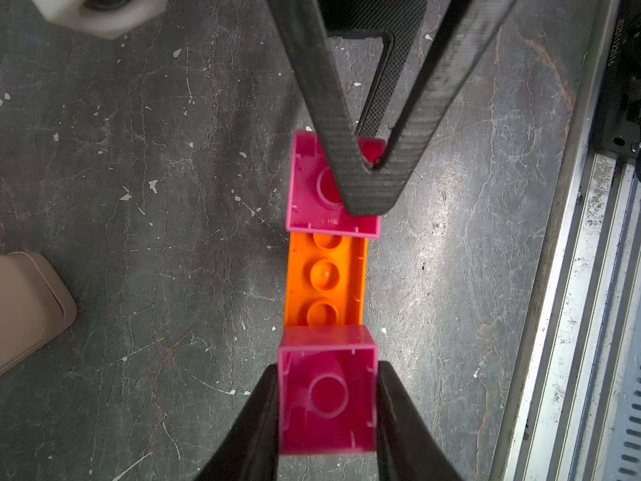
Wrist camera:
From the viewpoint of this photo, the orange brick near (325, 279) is 9.9 cm away.
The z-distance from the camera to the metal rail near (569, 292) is 24.2 cm.
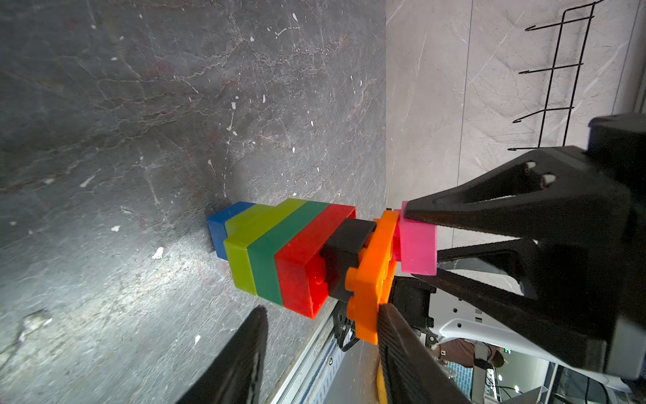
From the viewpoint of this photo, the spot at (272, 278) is 11.9 cm away.
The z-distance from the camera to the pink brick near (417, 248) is 12.6 cm.
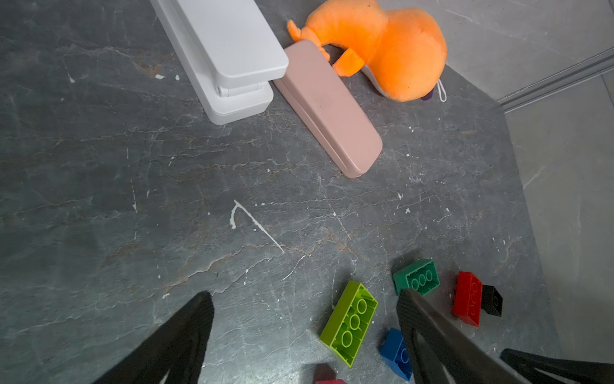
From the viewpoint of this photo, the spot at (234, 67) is 15.9 cm away.
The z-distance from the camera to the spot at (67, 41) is 16.6 cm.
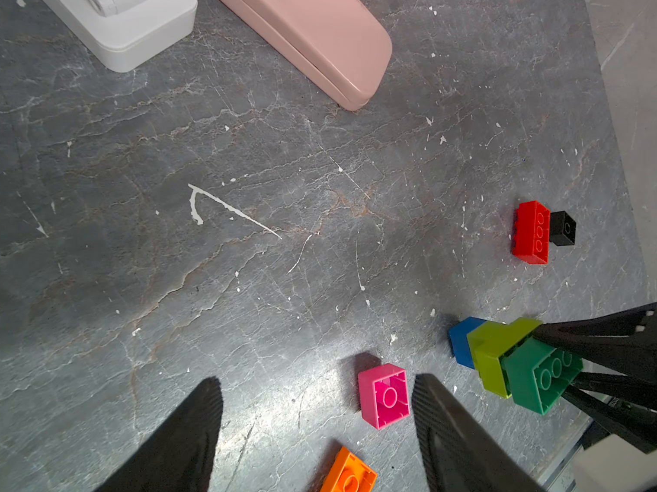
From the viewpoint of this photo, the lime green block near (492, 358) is 22.5 cm away.
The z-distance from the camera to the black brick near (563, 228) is 37.1 cm.
